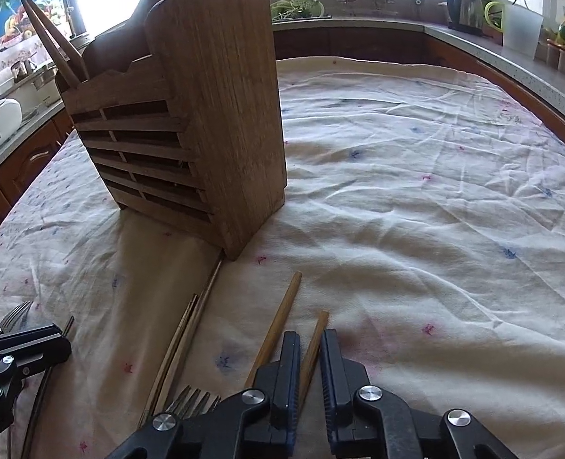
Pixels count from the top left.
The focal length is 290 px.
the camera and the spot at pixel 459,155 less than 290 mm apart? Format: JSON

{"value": true}

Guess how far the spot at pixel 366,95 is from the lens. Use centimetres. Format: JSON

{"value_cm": 31.8}

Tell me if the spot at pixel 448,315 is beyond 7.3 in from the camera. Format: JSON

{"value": false}

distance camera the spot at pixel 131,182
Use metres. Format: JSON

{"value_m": 0.174}

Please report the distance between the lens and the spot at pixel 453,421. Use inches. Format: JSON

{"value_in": 2.0}

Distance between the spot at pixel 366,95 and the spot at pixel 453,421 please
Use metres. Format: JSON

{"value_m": 0.346}

